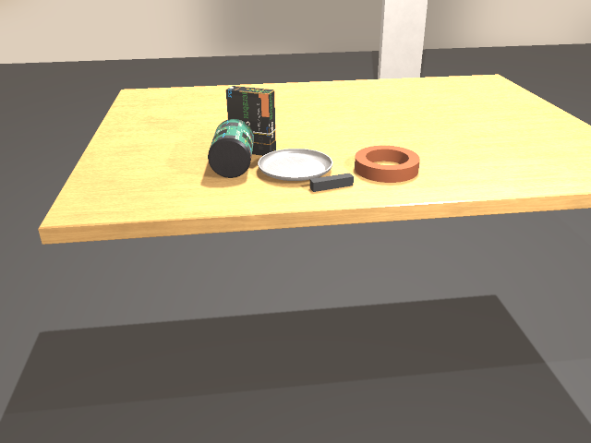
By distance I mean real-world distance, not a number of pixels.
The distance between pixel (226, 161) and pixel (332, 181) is 19 cm.
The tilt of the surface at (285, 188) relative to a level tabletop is 0 deg.
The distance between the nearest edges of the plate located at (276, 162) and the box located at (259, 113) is 1 cm.
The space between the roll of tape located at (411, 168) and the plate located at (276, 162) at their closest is 4 cm.
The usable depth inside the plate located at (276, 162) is 1 cm.
